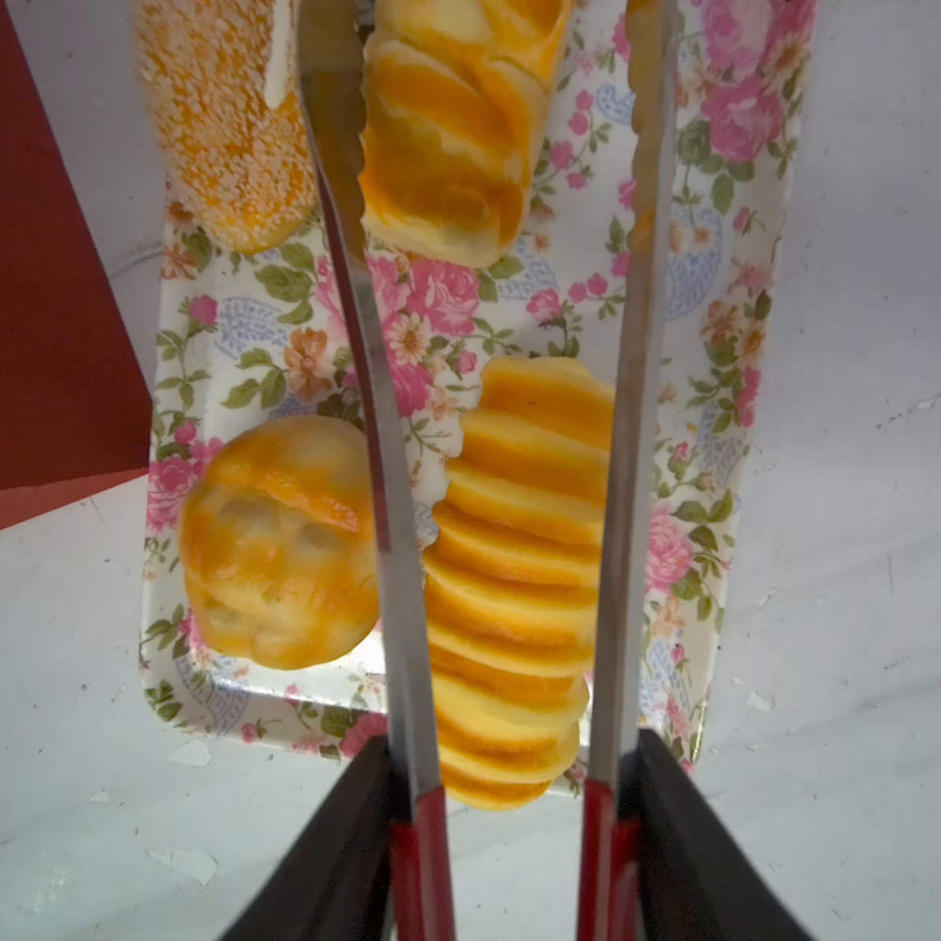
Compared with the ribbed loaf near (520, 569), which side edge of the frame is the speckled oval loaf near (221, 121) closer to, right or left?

left

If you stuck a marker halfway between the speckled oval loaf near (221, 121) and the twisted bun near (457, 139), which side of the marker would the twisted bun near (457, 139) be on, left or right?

right

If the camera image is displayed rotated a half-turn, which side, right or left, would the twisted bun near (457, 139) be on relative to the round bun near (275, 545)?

left

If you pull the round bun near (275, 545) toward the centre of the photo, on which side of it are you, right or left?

right

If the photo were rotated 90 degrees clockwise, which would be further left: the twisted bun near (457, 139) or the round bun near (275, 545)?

the round bun

